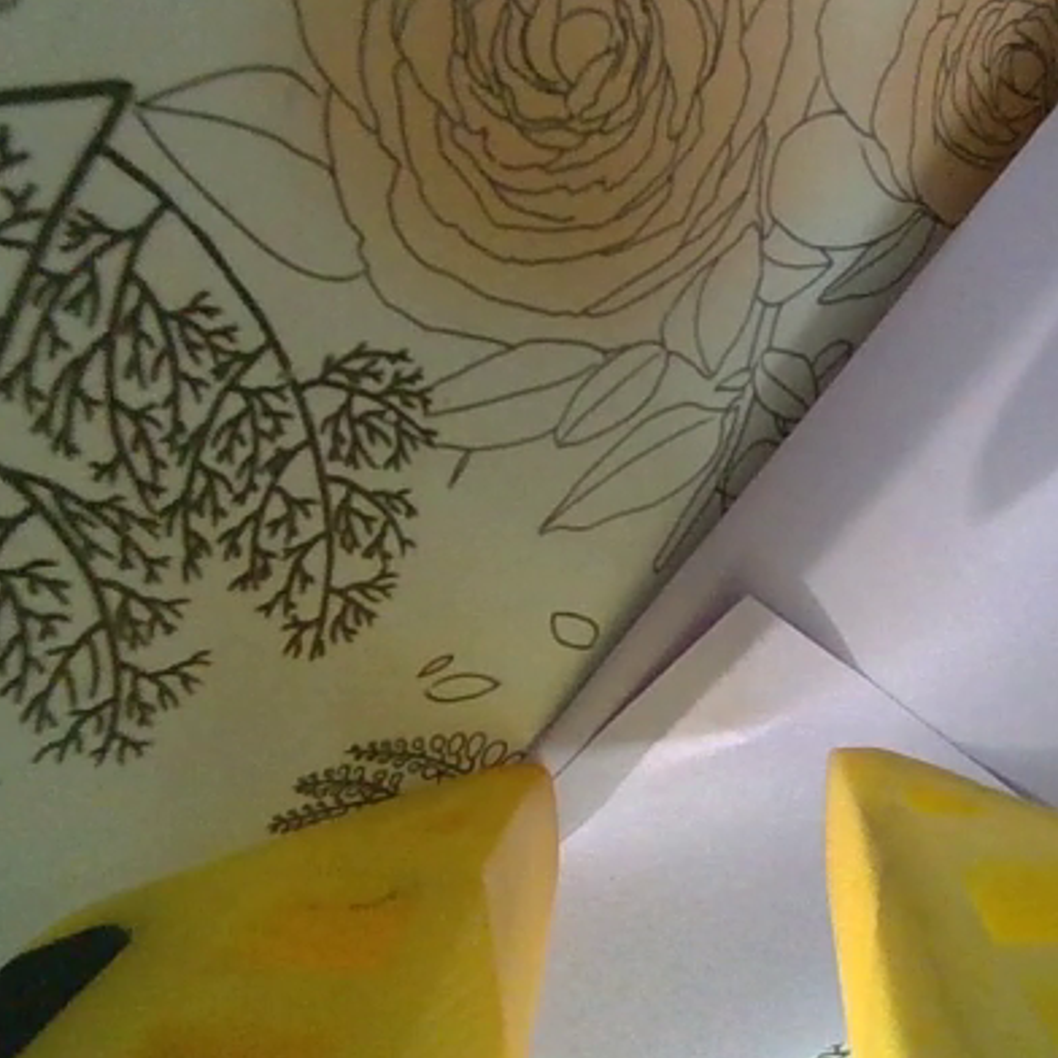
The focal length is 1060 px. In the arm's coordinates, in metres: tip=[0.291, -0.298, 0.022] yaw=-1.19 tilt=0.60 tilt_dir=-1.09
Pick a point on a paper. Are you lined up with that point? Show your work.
Paper: pixel (692, 932)
Spot straight below the gripper: (651, 772)
Offset right in the image ≈ 0.005 m
Offset up in the image ≈ -0.022 m
Image right, in the arm's axes = (cos(yaw), sin(yaw)) = (cos(-1.19), sin(-1.19)) = (0.372, -0.928)
Image up, in the arm's axes = (-sin(yaw), cos(yaw)) = (0.928, 0.372)
Move = offset right * image right + offset up * image up = 0.005 * (0.372, -0.928) + (-0.022) * (0.928, 0.372) = (-0.019, -0.013) m
New position = tip + move = (0.291, -0.298) + (-0.019, -0.013) = (0.272, -0.311) m
Length of the move = sqrt((-0.019)^2 + (-0.013)^2) = 0.023 m
Lined up (within 0.02 m)? 0.023 >= 0.02, so no
